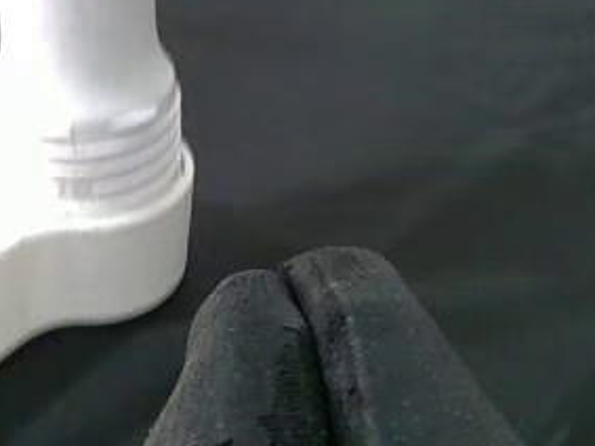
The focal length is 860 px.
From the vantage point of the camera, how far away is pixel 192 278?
0.833ft

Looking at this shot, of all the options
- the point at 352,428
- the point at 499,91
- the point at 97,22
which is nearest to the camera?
the point at 352,428

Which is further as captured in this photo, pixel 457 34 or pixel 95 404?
pixel 457 34

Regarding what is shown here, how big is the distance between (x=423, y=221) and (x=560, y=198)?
0.182 feet

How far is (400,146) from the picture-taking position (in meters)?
0.326

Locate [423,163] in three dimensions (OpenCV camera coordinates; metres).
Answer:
(0.046, -0.022, 0.318)

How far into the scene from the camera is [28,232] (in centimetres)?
20.5

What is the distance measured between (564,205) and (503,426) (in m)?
0.249

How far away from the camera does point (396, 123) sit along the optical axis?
340 mm

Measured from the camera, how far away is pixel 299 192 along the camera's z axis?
29.3cm

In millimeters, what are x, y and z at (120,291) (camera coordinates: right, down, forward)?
(-48, 18, 226)

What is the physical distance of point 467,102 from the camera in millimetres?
360

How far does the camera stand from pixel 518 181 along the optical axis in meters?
0.314

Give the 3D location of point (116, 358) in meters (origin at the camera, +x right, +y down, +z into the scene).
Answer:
(-0.049, 0.036, 0.227)

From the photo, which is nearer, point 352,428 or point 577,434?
point 352,428

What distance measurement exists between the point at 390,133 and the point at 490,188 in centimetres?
4.6

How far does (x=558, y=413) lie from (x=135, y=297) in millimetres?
117

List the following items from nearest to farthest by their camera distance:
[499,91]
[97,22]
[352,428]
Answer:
[352,428]
[97,22]
[499,91]

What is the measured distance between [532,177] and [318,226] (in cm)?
9.0

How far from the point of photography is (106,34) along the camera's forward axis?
194mm

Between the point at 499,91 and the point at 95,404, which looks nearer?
the point at 95,404

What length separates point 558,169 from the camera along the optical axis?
12.82 inches

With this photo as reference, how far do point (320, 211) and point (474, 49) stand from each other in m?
0.161
